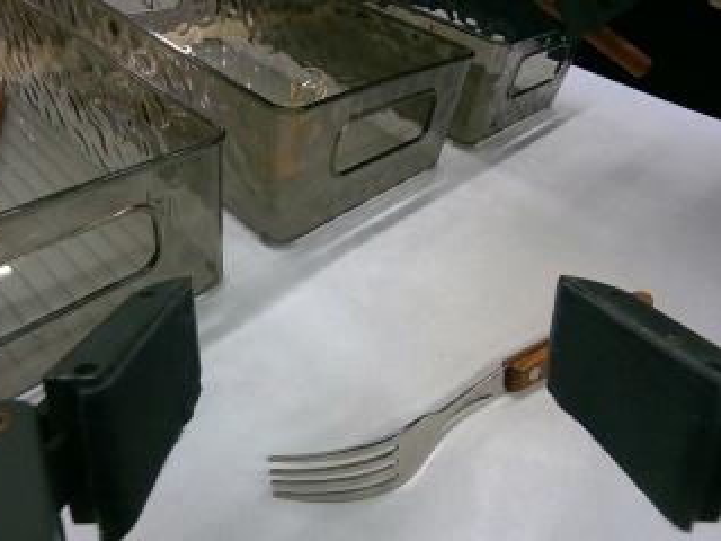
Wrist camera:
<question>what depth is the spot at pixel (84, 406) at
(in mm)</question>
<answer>about 60 millimetres</answer>
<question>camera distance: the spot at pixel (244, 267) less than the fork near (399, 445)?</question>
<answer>no</answer>
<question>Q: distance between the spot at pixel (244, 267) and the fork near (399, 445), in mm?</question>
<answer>about 112 millimetres</answer>
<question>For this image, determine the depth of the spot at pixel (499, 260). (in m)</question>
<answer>about 0.275 metres</answer>
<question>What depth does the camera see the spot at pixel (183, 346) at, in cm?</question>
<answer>about 8.8 centimetres</answer>
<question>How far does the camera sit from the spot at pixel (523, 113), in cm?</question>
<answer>about 40.9 centimetres</answer>
